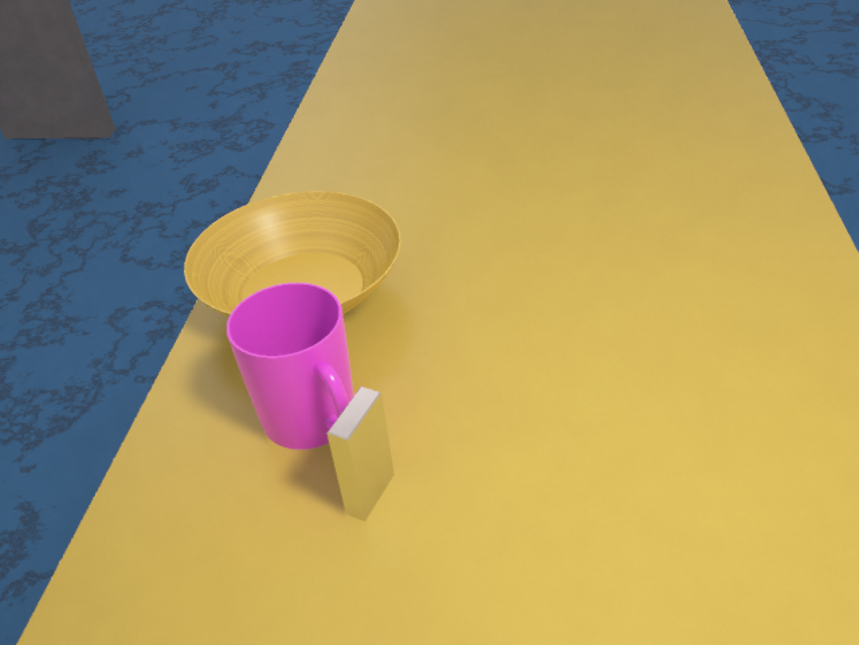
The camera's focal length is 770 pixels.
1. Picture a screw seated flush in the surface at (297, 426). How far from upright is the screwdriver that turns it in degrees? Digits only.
87
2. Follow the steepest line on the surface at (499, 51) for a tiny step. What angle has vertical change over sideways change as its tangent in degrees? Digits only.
0
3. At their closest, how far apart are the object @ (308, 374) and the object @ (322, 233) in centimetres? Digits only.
2
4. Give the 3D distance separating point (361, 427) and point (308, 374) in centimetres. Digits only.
7
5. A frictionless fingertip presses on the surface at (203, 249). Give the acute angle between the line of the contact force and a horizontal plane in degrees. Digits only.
31
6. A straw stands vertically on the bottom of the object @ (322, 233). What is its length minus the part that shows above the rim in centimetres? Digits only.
5
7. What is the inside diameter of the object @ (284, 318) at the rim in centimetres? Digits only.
8
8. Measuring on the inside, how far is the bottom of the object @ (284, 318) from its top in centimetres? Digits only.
10
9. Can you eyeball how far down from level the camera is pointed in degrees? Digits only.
41
